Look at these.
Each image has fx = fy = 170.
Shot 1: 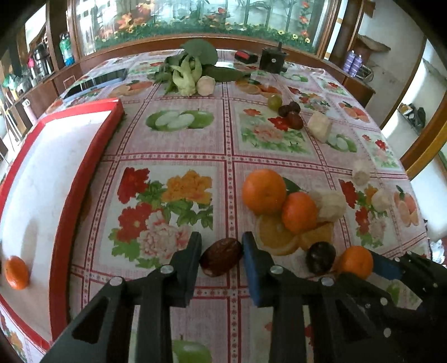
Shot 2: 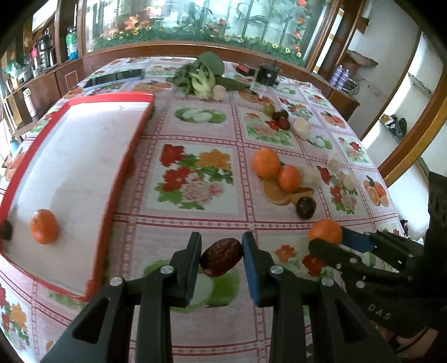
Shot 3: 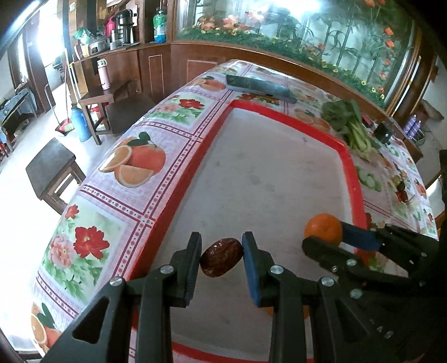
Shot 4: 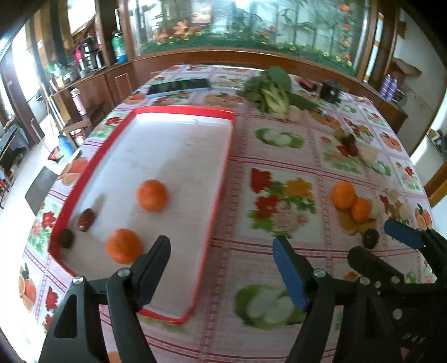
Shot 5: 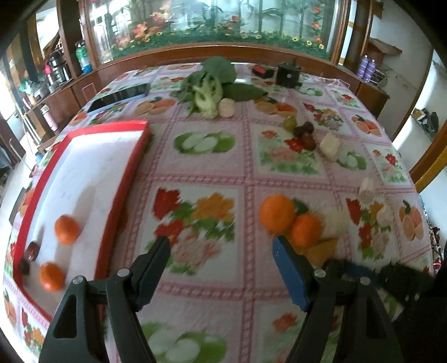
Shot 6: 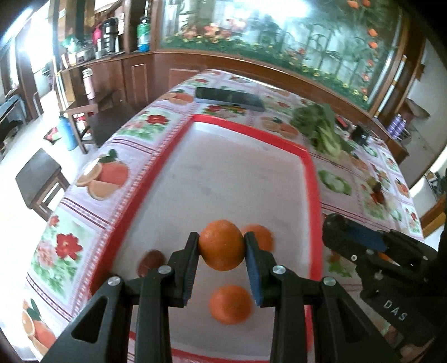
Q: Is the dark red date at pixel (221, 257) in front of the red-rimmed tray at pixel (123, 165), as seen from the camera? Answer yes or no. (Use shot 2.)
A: Yes
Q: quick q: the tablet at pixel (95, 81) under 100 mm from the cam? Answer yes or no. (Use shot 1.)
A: No
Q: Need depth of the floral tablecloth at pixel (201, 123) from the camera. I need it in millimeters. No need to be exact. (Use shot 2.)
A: 252 mm
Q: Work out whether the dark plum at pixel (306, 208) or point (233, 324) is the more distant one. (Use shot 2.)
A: The dark plum at pixel (306, 208)
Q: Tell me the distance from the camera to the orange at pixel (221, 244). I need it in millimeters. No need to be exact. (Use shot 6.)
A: 102 mm
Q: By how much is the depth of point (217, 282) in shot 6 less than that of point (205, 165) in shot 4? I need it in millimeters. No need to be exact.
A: 81 mm
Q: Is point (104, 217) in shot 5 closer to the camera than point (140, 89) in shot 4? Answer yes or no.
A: Yes
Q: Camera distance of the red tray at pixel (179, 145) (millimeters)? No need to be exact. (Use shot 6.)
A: 236 mm
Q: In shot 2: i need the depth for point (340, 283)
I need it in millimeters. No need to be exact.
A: 153 mm
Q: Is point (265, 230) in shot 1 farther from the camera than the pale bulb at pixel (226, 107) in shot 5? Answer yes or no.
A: No
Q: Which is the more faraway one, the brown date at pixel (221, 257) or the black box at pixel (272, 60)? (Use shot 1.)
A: The black box
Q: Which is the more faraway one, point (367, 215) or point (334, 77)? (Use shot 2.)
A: Point (334, 77)
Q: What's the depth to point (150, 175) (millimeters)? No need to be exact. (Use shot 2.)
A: 185 mm
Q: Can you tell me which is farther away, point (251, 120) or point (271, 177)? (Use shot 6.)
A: Point (251, 120)
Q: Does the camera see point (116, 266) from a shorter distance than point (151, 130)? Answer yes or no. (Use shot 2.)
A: Yes
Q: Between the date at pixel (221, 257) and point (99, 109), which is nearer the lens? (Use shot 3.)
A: The date at pixel (221, 257)
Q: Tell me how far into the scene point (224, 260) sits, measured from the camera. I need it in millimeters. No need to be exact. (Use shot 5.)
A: 153 mm
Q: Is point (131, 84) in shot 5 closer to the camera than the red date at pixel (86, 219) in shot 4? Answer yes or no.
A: No
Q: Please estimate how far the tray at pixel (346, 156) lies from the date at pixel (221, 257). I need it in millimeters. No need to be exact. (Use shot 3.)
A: 244 mm
